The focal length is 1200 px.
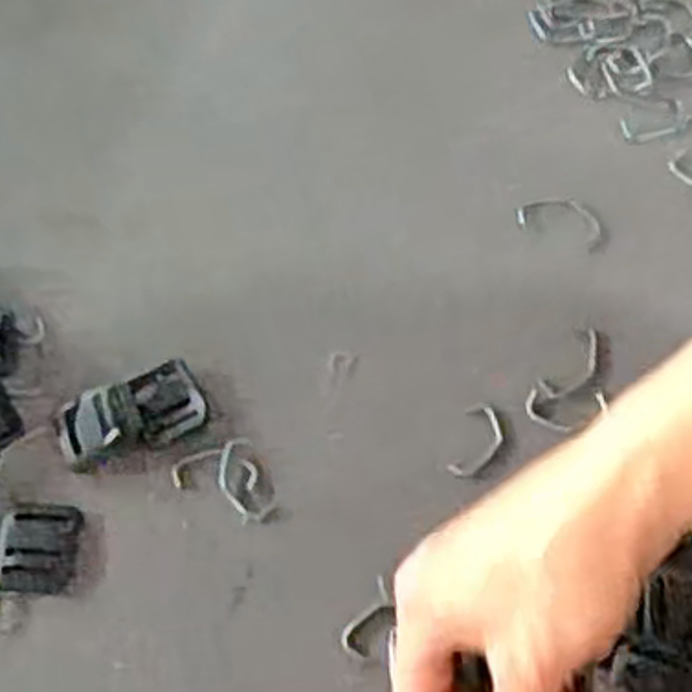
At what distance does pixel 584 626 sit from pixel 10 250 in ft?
1.039

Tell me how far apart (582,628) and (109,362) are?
0.246 meters

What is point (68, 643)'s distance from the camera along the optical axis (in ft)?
1.474

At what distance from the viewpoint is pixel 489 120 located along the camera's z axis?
1.858 ft

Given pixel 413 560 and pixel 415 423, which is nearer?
pixel 413 560

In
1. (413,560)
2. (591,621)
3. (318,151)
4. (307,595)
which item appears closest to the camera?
(591,621)

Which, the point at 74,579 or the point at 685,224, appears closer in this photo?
the point at 74,579

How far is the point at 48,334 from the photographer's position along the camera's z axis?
50.7 centimetres

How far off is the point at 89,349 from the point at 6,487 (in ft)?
0.222

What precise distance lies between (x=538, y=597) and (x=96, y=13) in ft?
1.301

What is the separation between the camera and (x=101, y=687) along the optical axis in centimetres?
44.1

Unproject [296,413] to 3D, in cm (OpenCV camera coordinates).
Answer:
(-2.0, 2.8, 48.8)

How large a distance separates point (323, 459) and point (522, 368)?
0.089 metres

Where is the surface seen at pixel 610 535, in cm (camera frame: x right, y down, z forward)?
(7.2, 5.1, 32.5)

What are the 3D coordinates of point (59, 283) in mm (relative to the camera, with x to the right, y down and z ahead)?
(-124, -27, 523)

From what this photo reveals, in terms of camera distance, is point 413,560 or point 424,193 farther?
point 424,193

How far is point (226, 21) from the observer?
1.972 feet

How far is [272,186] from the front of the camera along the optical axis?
551mm

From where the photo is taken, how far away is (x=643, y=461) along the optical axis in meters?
0.318

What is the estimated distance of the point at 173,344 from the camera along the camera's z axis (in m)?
0.505

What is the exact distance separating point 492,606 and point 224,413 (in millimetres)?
177

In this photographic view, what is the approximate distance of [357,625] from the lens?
1.453ft

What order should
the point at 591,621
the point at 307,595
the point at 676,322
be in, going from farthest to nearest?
the point at 676,322
the point at 307,595
the point at 591,621
